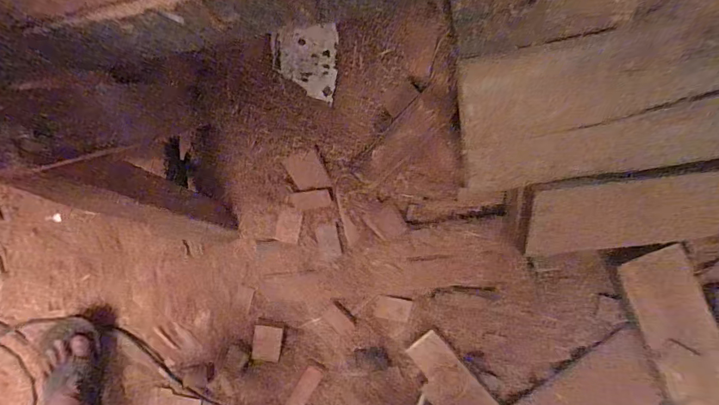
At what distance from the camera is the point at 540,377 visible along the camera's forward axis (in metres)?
0.761

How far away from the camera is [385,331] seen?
2.572ft

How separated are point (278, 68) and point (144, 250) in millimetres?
557

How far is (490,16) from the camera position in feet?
1.712

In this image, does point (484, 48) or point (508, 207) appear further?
point (508, 207)

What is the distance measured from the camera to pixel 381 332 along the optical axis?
2.568 ft

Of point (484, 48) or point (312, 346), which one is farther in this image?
point (312, 346)

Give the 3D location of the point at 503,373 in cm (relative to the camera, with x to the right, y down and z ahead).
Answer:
(27.6, 32.7, 77.1)

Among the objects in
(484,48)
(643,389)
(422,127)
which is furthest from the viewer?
(643,389)

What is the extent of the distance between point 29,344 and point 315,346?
24.85 inches

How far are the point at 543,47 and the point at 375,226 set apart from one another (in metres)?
0.369

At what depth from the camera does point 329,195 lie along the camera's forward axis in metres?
0.676

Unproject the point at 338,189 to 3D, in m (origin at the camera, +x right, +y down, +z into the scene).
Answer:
(-0.036, -0.021, 0.671)

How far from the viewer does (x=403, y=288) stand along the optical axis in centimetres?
74.7

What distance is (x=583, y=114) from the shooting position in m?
0.554

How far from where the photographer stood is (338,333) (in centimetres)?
78.7

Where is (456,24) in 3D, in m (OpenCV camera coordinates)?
(0.132, -0.242, 0.546)

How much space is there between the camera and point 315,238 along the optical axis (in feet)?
2.338

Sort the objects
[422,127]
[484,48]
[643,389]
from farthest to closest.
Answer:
1. [643,389]
2. [422,127]
3. [484,48]

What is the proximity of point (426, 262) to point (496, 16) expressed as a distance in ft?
1.340

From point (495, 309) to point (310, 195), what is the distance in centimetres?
40.4

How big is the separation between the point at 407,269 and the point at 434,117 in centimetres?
27.9

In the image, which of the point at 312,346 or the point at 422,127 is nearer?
the point at 422,127
